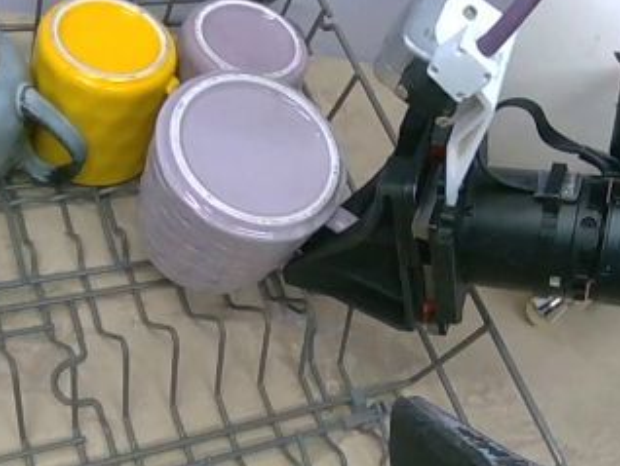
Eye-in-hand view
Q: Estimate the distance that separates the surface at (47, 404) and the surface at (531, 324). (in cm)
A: 35.1 cm
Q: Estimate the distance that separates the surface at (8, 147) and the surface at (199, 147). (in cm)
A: 11.6 cm
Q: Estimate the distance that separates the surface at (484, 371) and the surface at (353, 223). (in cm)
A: 21.0 cm
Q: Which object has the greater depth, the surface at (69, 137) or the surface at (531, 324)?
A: The surface at (531, 324)
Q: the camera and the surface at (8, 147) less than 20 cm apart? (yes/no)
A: No
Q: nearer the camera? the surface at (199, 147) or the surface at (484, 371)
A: The surface at (199, 147)
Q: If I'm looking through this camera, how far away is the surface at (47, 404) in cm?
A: 40.4 cm
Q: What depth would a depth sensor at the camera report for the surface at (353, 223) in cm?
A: 38.0 cm
